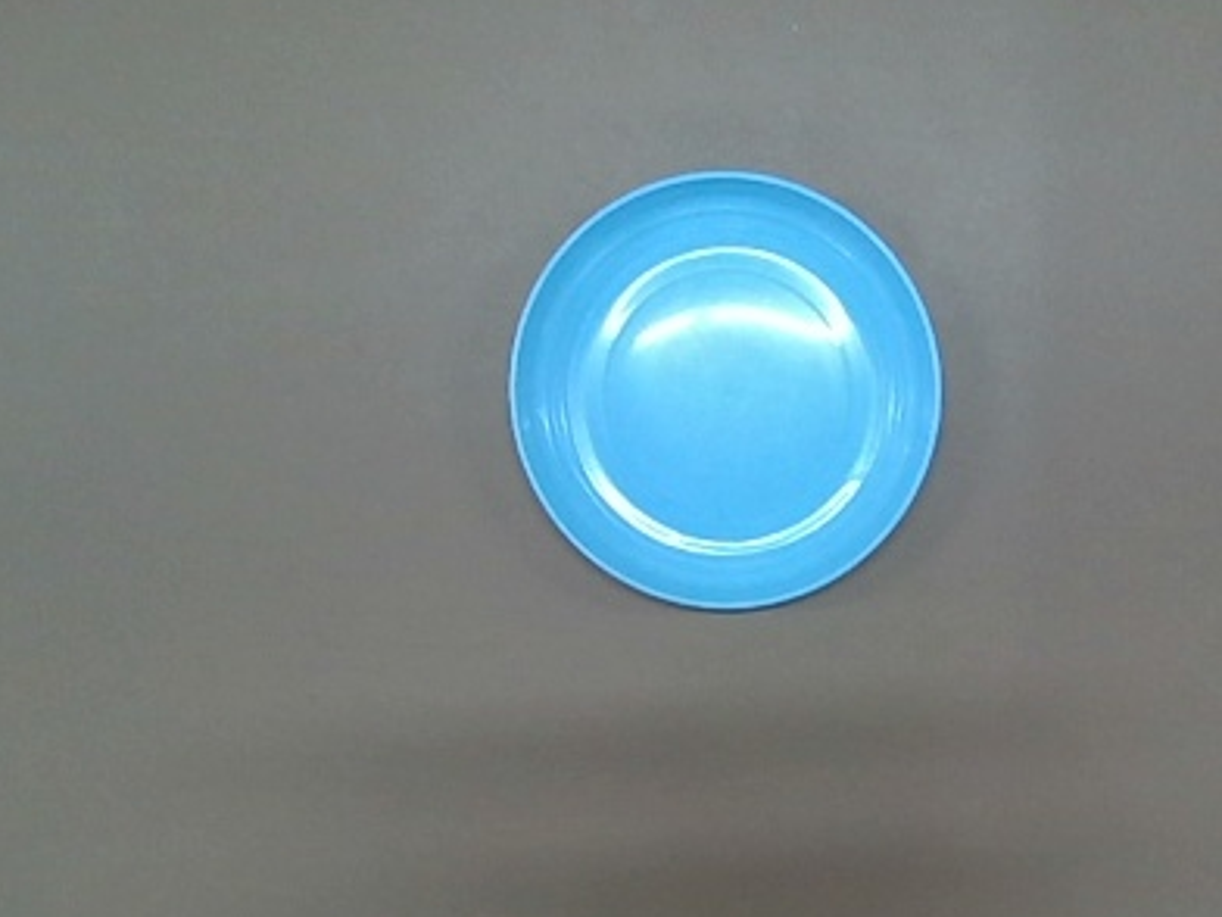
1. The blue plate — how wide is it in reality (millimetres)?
approx. 197 mm
